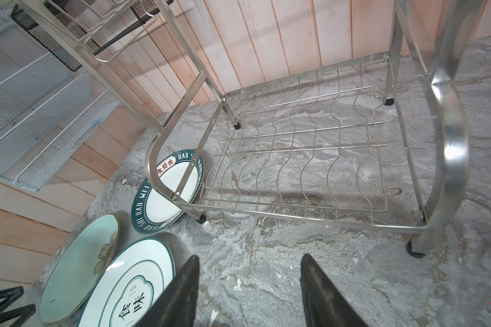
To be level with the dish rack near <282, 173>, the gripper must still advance 22.9 centimetres.
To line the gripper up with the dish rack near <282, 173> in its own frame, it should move 5.5 centimetres right and 8.0 centimetres down.
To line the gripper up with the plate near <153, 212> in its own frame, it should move 22.6 centimetres left and 19.8 centimetres down.
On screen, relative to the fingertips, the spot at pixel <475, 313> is lower.
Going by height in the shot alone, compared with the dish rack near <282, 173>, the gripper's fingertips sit lower.
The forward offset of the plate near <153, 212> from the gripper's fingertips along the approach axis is 26.2 centimetres.
